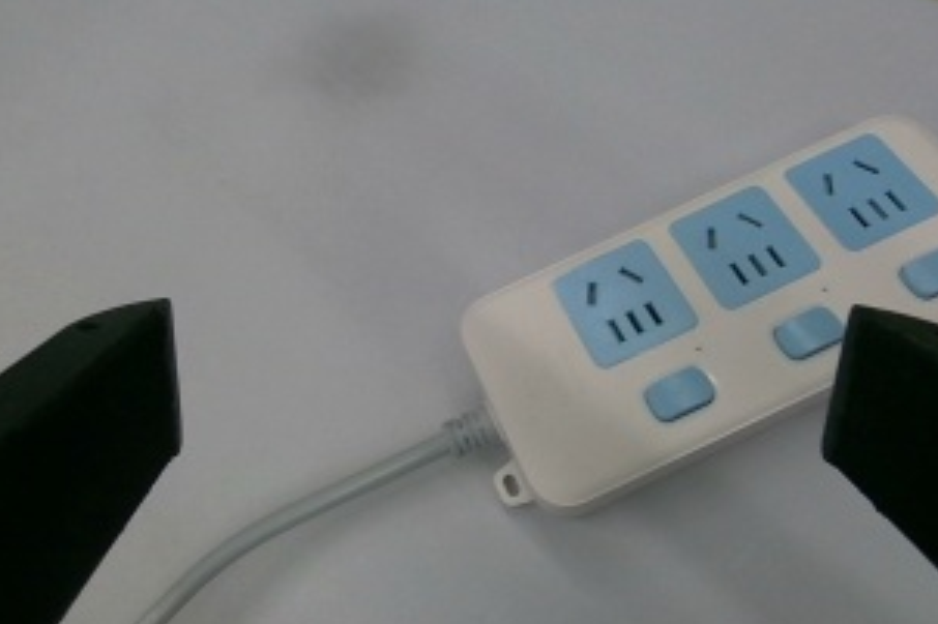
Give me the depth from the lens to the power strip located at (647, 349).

approx. 7.9 in

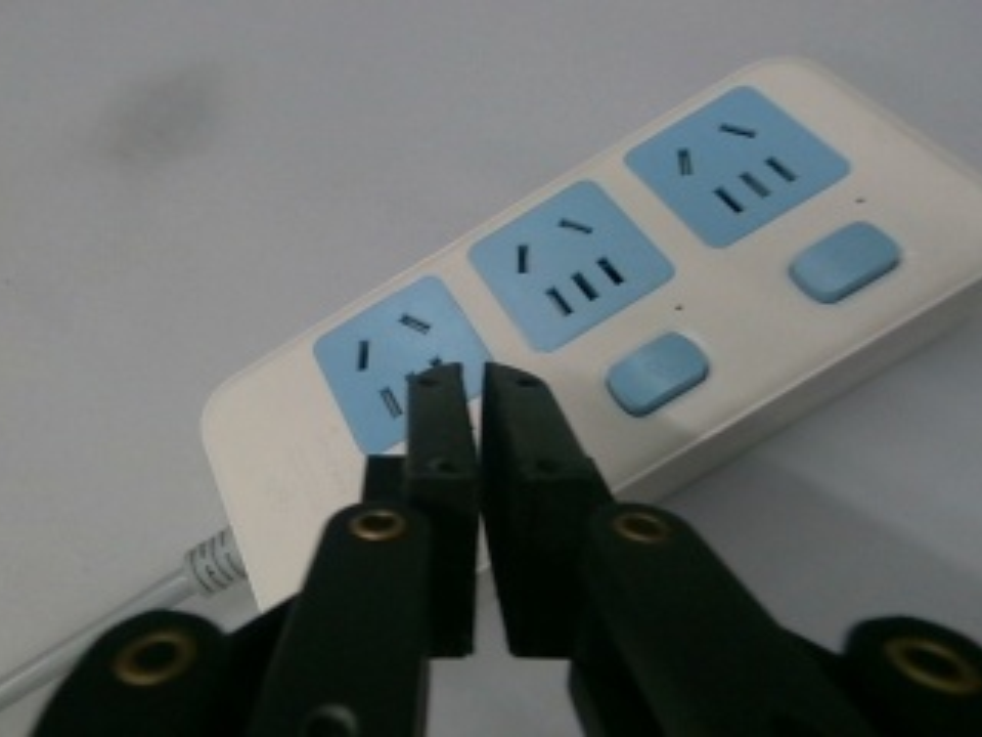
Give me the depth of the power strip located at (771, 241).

approx. 5.3 in

